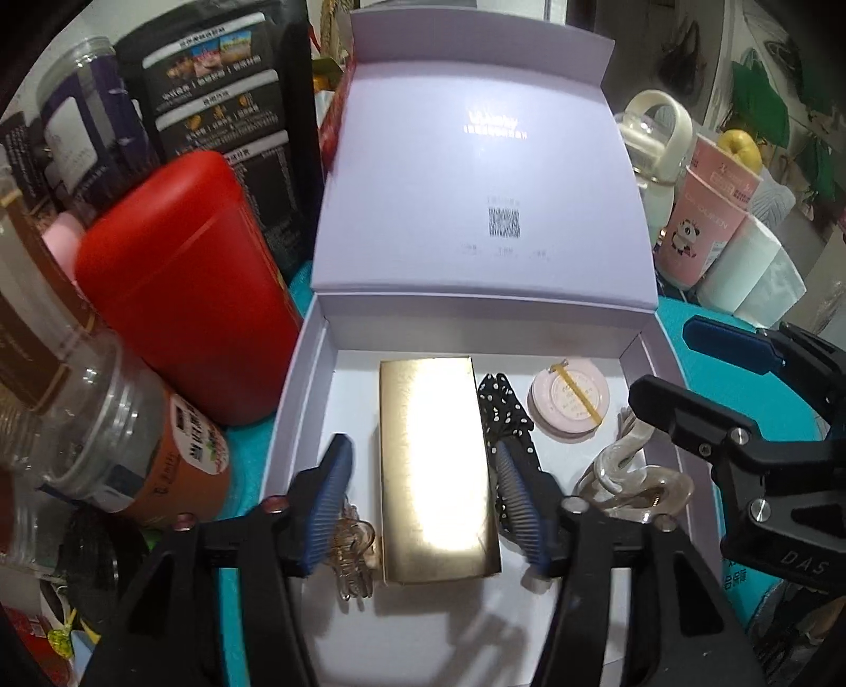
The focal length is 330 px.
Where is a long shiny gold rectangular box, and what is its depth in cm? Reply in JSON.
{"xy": [439, 521], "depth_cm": 11.3}
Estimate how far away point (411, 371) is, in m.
0.150
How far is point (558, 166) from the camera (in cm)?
18.0
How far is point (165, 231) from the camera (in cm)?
9.2
